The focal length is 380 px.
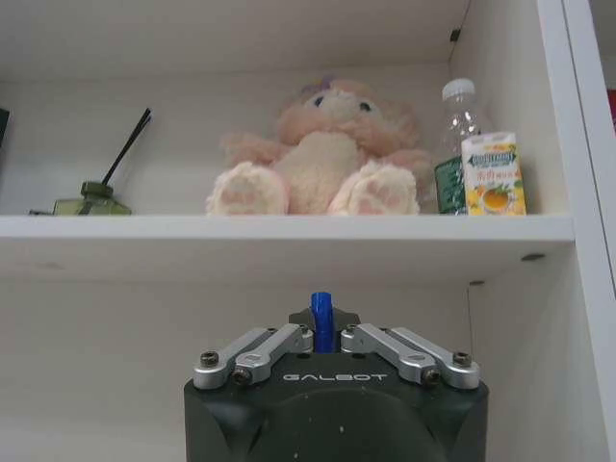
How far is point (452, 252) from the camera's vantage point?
0.916ft

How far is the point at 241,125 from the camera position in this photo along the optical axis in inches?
21.36

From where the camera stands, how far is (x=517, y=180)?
277 mm

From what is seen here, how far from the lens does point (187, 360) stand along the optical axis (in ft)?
1.51

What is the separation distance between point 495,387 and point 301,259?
0.23 meters

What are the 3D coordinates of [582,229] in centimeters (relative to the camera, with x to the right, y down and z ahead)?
(17.6, -0.3, 23.8)

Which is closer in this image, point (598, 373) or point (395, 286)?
point (598, 373)

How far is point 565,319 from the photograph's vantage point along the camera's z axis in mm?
248

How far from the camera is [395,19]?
0.47m

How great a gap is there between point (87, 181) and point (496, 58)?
1.783ft

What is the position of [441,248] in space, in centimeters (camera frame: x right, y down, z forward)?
(9.7, 1.1, 27.1)

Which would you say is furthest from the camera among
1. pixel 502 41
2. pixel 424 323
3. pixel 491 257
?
pixel 424 323

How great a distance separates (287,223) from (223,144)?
22.6cm

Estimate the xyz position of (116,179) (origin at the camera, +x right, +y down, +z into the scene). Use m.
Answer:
(-0.274, -0.079, 0.545)

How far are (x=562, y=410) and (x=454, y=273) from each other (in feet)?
0.46

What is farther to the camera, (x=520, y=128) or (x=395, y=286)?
(x=395, y=286)

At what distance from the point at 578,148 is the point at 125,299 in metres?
0.51

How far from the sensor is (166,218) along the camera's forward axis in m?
0.27

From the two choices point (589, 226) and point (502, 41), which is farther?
point (502, 41)

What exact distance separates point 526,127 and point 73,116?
2.008 ft

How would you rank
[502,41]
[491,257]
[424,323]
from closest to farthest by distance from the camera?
[491,257] < [502,41] < [424,323]

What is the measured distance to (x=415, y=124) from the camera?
1.588 ft

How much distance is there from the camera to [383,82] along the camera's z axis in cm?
53.6
